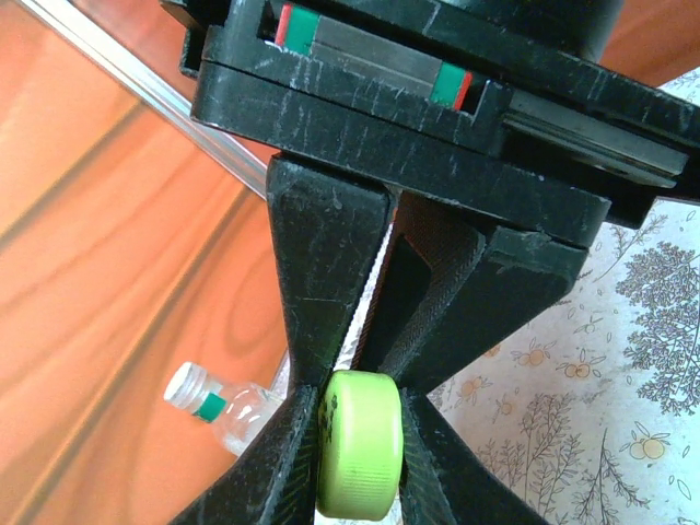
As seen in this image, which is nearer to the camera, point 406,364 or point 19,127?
point 406,364

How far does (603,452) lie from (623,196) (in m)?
0.215

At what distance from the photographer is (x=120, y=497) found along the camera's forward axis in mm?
513

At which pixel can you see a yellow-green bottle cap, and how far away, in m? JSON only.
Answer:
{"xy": [361, 443], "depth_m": 0.078}

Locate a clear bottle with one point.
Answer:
(235,410)

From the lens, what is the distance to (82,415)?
1.682ft

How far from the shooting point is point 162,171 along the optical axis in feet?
2.144

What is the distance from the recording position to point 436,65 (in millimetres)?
62

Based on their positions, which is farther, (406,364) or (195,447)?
(195,447)

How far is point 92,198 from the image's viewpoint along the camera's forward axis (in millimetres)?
582

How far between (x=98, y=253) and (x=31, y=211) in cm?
9.1

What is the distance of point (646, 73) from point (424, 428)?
1.619ft

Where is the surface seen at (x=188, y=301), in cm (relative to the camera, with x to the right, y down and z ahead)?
(-23.9, 5.9, 62.9)

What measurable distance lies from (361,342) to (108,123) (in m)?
0.650

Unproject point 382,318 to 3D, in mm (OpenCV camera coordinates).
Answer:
(9, 16, 121)

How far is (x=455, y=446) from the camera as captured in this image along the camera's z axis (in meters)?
0.065

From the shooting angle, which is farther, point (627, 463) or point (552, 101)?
point (627, 463)

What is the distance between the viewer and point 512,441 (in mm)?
283

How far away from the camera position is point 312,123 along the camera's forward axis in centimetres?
6.2
